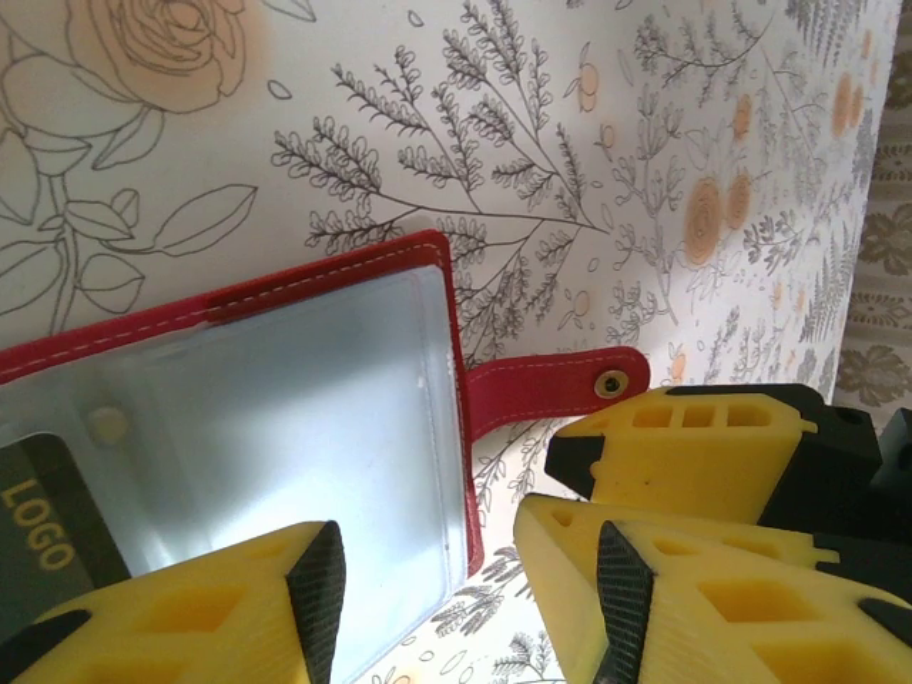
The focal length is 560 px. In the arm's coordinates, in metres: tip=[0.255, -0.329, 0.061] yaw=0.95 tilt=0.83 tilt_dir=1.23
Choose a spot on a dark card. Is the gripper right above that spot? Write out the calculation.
Dark card: pixel (36, 527)
Going straight down, the gripper lands at: (339, 473)
Gap right in the picture ≈ -0.053 m
Gap up in the picture ≈ 0.010 m, after correcting for the viewing angle (in raw pixels, the point is below the landing spot)
Picture right, in the arm's axes = (cos(yaw), sin(yaw)) = (cos(0.95), sin(0.95)) = (0.582, 0.813)
Picture up, in the arm's axes = (-sin(yaw), cos(yaw)) = (-0.813, 0.582)
Move = gap right × picture right + gap up × picture up = -0.053 × (0.582, 0.813) + 0.010 × (-0.813, 0.582) = (-0.039, -0.037) m
Target = tip + move = (0.255, -0.329) + (-0.039, -0.037) = (0.216, -0.366) m
Length of the move = √((-0.039)² + (-0.037)²) = 0.054 m
Lined up (within 0.02 m)? 0.054 ≥ 0.02, so no
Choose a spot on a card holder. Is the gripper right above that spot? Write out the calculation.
Card holder: pixel (287, 415)
Going straight down, the gripper lands at: (339, 473)
Gap right in the picture ≈ -0.011 m
Gap up in the picture ≈ 0.017 m
Picture right, in the arm's axes = (cos(yaw), sin(yaw)) = (cos(0.95), sin(0.95)) = (0.582, 0.813)
Picture up, in the arm's axes = (-sin(yaw), cos(yaw)) = (-0.813, 0.582)
Move = gap right × picture right + gap up × picture up = -0.011 × (0.582, 0.813) + 0.017 × (-0.813, 0.582) = (-0.020, 0.001) m
Target = tip + move = (0.255, -0.329) + (-0.020, 0.001) = (0.235, -0.328) m
Length of the move = √((-0.020)² + 0.001²) = 0.02002 m
Lined up (within 0.02 m)? 0.02002 ≥ 0.02, so no
